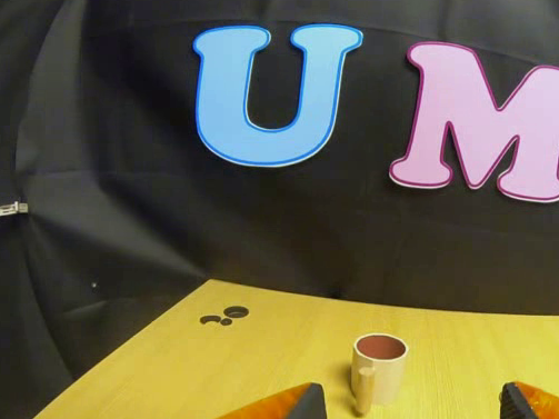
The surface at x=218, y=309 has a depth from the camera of 839 mm.
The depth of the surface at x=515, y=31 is 520 mm.
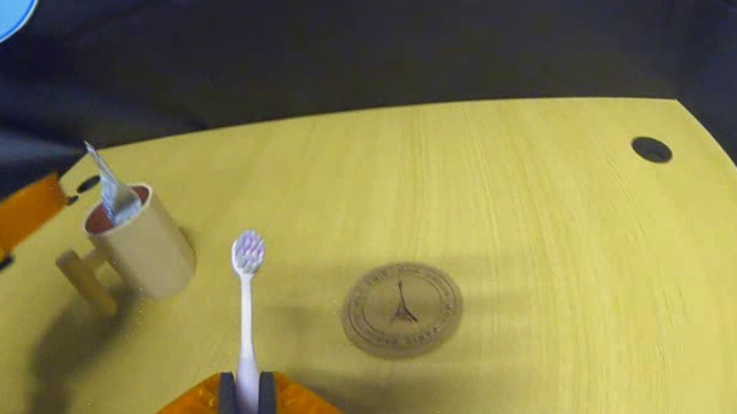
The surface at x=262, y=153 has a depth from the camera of 501 mm.
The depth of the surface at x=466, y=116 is 483 mm.
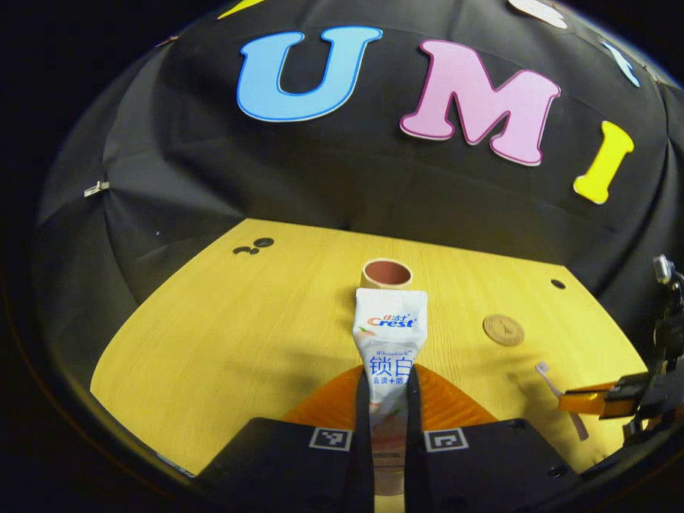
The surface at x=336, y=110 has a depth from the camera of 430 mm.
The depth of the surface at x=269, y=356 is 313 mm.
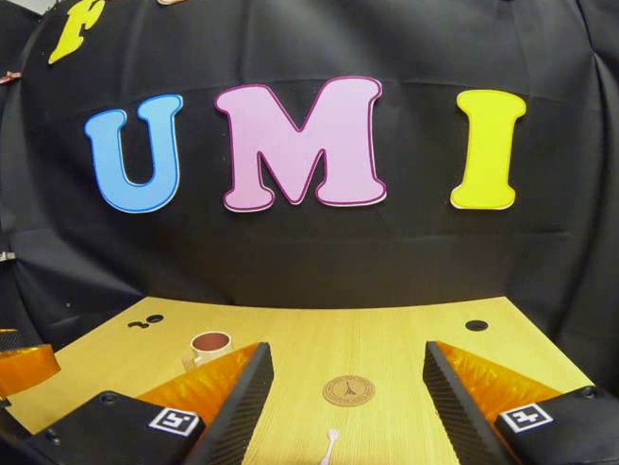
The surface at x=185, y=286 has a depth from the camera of 813 mm.
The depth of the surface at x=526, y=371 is 394 mm.
